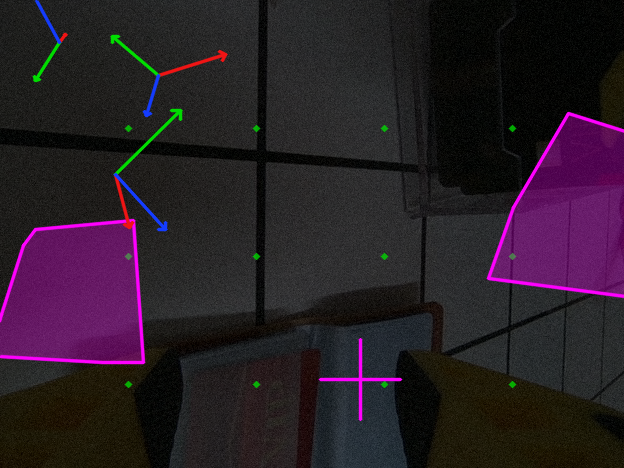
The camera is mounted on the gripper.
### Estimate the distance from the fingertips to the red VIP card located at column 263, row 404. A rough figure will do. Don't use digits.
five centimetres

